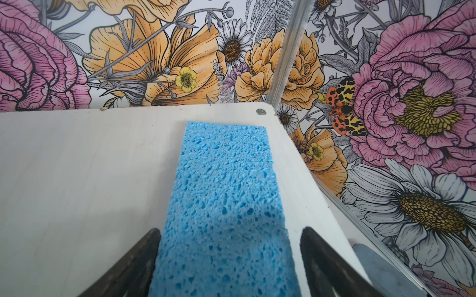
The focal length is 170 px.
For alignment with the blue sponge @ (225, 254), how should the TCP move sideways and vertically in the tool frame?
0.003 metres left and 0.004 metres down
